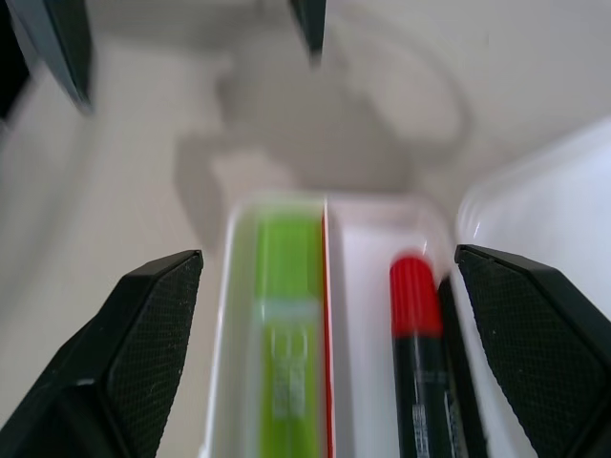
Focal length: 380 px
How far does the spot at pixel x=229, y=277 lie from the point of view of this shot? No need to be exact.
16 cm.

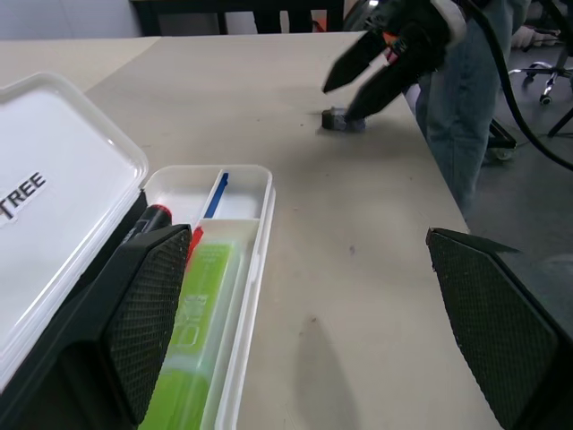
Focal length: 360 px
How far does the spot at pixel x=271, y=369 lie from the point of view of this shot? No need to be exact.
15 cm.

